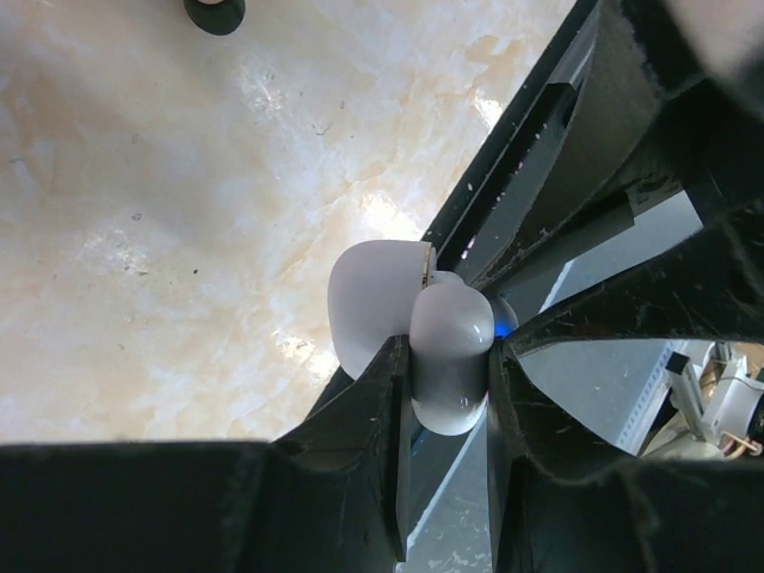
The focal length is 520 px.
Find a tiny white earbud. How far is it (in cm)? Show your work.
Location: (451, 315)
Edge pixels: (412, 358), (486, 358)
Apparent size = 486 - 412 = 74 px
Actual size ~ 1.9 cm
Depth = focal length * actual size / apparent size = 520 * 1.9 / 74 = 13.4 cm
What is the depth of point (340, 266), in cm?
14.6
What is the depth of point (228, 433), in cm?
25.3
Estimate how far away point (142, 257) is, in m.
0.200
